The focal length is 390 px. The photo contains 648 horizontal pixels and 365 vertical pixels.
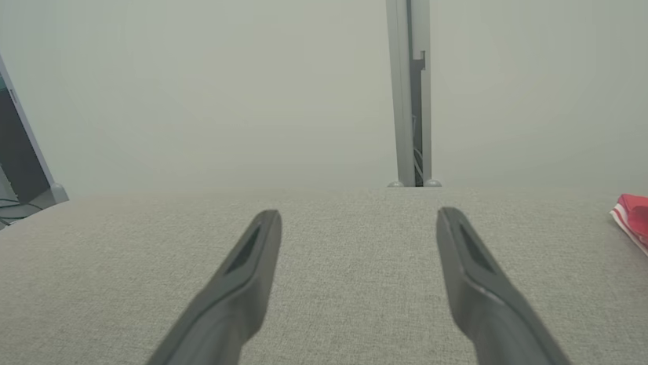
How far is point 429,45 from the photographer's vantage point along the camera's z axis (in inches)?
27.22

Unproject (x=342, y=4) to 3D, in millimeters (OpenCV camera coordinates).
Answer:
(34, -324, 706)

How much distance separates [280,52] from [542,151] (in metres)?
0.541

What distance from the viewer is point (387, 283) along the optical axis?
1.003 feet

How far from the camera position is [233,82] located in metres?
0.833

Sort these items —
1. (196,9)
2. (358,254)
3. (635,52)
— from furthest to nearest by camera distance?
(196,9), (635,52), (358,254)

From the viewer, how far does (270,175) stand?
0.902 m

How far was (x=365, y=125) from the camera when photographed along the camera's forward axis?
2.578 ft

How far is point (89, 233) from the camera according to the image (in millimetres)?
479

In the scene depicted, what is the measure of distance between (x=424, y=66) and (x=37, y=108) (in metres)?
0.961

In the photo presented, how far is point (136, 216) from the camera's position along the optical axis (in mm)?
513

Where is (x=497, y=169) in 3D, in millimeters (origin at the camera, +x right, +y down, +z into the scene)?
(345, -25, 744)

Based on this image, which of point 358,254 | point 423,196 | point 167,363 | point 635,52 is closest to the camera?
point 167,363

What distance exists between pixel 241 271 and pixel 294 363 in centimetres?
19.2

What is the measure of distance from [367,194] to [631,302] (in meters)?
0.293

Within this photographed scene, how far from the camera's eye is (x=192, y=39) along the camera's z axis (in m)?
0.821

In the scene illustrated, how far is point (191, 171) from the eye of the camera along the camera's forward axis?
3.160 ft

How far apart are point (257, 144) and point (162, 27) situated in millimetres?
305

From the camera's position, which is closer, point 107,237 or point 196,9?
point 107,237

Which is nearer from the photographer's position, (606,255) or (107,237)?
(606,255)

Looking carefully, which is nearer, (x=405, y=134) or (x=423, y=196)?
(x=423, y=196)

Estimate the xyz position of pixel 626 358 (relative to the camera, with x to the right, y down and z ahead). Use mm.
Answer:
(180, 105, 212)

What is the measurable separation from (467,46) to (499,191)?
34.1cm
